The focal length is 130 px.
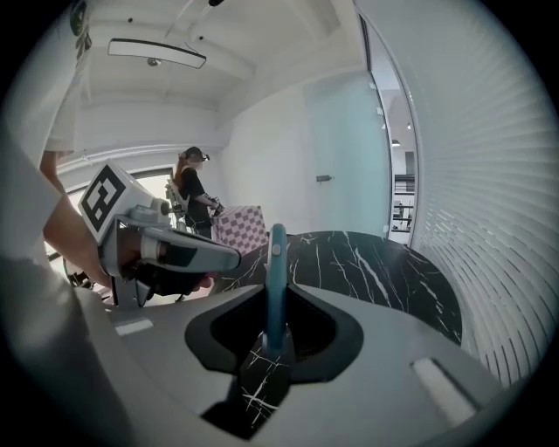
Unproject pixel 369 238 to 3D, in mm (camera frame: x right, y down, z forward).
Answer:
(448, 89, 578)

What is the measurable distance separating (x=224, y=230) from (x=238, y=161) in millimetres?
1766

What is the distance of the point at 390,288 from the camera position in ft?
0.941

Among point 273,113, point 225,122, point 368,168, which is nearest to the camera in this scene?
point 368,168

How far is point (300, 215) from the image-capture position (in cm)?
209.8

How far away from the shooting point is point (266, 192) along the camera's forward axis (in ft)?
7.682

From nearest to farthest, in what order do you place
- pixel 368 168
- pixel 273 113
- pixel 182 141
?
pixel 368 168
pixel 273 113
pixel 182 141

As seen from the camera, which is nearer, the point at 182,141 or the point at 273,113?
the point at 273,113

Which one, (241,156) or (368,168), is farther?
(241,156)

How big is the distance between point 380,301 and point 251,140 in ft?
8.887

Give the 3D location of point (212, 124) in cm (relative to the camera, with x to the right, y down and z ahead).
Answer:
(-156.7, -228.1, 248.8)

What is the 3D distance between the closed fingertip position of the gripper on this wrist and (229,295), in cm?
3.7

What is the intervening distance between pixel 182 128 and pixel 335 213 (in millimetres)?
3293

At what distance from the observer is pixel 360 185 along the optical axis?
1.499 m

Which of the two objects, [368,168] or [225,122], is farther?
[225,122]

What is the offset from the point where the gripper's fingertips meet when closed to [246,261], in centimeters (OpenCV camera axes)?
(-14.3, 13.4, 47.5)

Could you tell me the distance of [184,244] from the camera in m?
0.103

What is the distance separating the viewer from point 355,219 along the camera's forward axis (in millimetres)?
1664

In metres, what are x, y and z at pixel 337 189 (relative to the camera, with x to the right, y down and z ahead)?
(0.790, -0.422, 1.666)

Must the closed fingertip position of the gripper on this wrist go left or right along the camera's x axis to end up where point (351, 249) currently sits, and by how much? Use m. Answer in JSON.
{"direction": "right", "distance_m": 0.325}

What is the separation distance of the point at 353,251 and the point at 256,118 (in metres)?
2.595

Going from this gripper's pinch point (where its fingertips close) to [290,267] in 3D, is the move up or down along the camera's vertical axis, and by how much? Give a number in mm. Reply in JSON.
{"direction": "down", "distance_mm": 127}

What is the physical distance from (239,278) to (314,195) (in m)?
1.660

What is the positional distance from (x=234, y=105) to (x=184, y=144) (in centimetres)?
134.0

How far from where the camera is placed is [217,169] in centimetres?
295.8

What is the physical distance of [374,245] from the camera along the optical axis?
0.512m

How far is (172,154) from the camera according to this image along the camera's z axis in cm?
219.5
